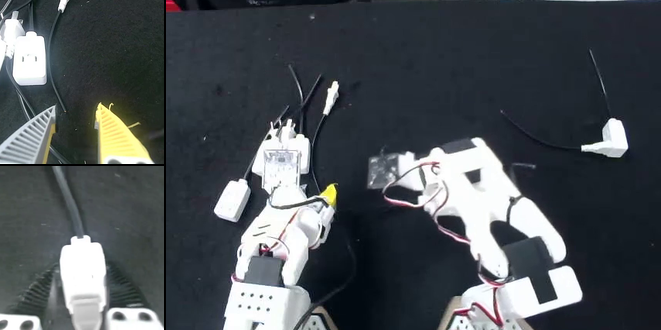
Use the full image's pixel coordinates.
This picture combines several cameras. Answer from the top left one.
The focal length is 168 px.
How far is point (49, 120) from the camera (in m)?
0.109
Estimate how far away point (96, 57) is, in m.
0.199
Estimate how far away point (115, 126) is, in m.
0.108
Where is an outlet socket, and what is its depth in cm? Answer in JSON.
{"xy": [29, 59], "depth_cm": 16.3}
